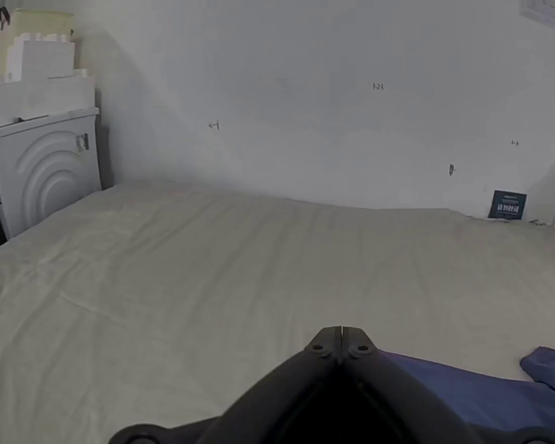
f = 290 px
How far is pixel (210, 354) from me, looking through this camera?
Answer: ~43cm.
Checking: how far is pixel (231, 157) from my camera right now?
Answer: ~119cm.
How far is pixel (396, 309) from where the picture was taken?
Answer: ~51cm.
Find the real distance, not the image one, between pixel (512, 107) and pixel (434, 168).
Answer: ~43cm.
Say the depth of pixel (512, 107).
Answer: ~80cm.
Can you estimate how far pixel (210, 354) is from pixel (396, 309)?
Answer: ~35cm.
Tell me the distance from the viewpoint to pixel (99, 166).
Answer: ~135cm.
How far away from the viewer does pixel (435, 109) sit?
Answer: ~91cm.
